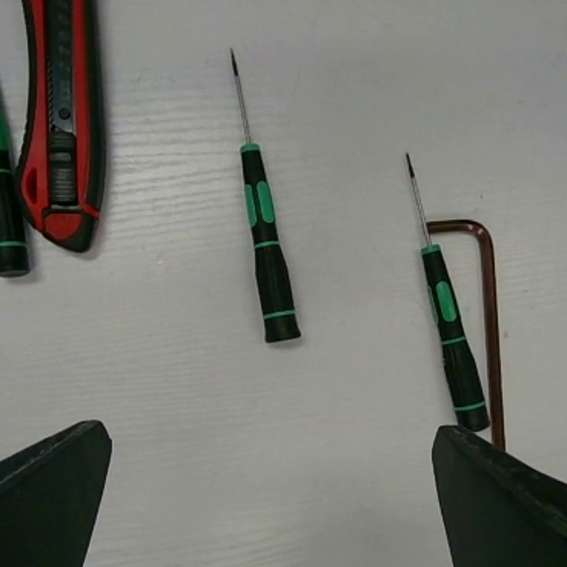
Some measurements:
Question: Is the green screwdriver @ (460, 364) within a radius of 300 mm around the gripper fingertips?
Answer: yes

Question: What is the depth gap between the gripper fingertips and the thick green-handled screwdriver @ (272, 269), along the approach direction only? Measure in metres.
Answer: About 0.140 m, forward only.

